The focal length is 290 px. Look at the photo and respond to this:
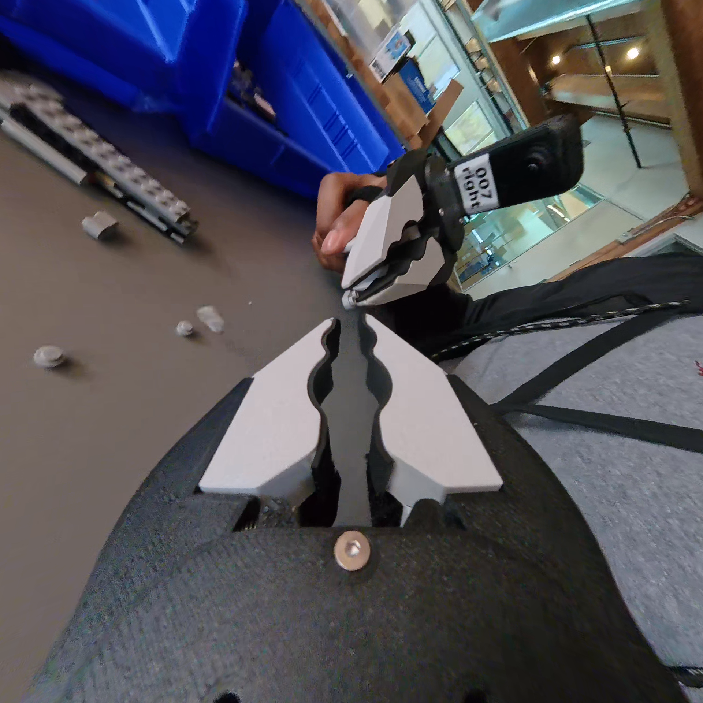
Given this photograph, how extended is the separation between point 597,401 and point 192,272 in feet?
0.929

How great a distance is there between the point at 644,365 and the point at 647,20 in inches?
170.90

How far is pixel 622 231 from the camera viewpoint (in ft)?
12.647

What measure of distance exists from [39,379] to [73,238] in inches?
2.89

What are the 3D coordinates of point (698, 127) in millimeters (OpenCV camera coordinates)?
(3332, -2149, 2836)

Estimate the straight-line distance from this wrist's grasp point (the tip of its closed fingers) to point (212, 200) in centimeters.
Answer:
16.7

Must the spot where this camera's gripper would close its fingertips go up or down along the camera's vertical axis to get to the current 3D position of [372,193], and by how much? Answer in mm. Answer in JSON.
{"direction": "up", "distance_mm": 93}

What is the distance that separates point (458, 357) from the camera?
1.061 ft

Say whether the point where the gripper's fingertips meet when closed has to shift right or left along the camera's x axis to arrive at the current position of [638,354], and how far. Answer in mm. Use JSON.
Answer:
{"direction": "right", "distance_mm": 218}

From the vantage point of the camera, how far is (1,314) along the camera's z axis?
0.107 metres

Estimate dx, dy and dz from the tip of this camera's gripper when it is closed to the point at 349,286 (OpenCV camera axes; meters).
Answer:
(-0.002, -0.019, 0.006)

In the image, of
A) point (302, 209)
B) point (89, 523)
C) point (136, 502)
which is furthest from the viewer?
point (302, 209)

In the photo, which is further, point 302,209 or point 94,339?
point 302,209

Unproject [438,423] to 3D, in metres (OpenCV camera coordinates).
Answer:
(0.023, 0.019, 0.079)

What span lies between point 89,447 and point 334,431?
0.127 meters

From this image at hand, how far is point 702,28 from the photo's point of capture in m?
2.414

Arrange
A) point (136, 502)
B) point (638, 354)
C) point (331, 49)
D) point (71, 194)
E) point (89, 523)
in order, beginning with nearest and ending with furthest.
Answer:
1. point (136, 502)
2. point (89, 523)
3. point (71, 194)
4. point (638, 354)
5. point (331, 49)

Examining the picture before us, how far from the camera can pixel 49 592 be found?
0.085 metres

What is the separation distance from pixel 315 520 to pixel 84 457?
0.344 ft

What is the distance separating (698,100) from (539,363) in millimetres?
4537

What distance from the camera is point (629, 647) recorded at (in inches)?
1.70

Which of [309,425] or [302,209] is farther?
[302,209]

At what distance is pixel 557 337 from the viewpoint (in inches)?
10.30

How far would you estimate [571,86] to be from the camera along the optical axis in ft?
15.560

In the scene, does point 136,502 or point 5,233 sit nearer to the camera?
point 136,502

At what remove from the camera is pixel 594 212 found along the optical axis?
4.320m

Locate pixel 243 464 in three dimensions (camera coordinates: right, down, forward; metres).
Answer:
(-0.025, 0.026, 0.069)
